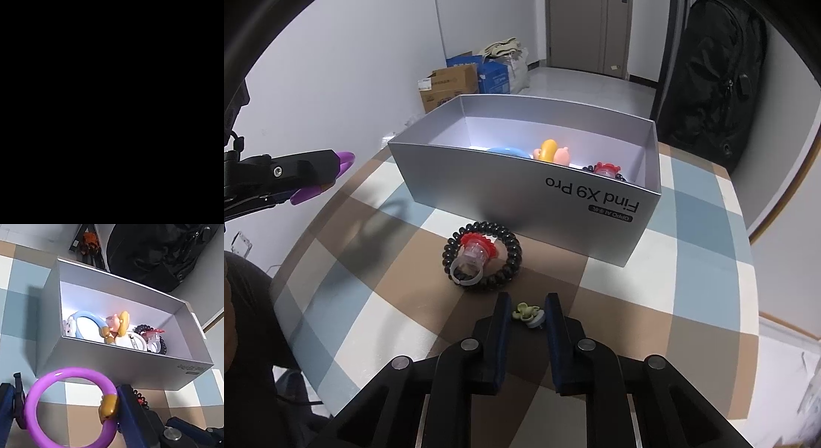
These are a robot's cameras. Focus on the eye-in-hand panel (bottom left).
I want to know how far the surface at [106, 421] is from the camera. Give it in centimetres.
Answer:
Approx. 11.4 cm.
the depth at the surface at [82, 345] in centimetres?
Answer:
Approx. 16.9 cm.
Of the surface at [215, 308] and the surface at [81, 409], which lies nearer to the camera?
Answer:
The surface at [81, 409].
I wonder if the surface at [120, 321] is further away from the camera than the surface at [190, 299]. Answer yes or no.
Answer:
No.
